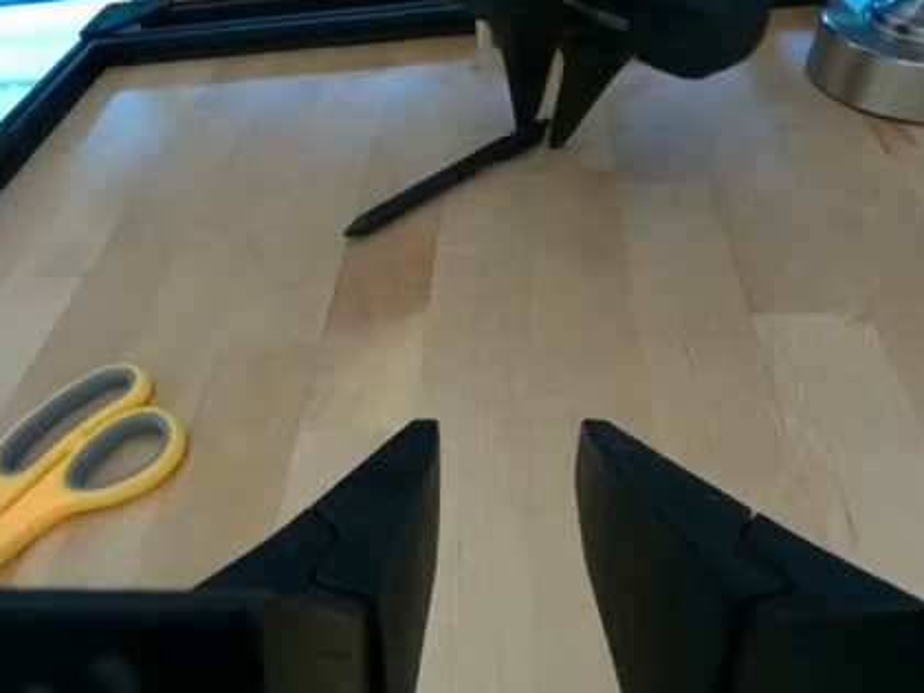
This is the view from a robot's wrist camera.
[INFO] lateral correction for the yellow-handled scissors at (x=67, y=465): left
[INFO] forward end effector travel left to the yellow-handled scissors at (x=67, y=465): 145 millimeters
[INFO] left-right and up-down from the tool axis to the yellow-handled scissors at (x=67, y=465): left 159 millimeters and down 90 millimeters
